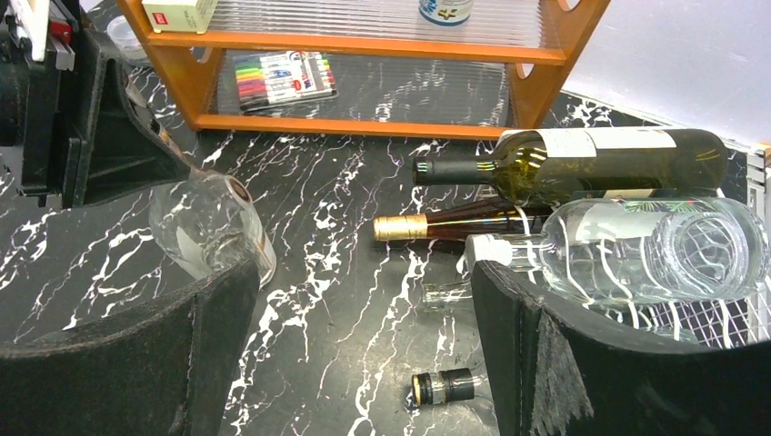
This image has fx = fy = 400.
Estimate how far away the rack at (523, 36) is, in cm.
46.7
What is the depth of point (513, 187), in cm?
37.3
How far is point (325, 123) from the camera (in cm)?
55.6
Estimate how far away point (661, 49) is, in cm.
56.5
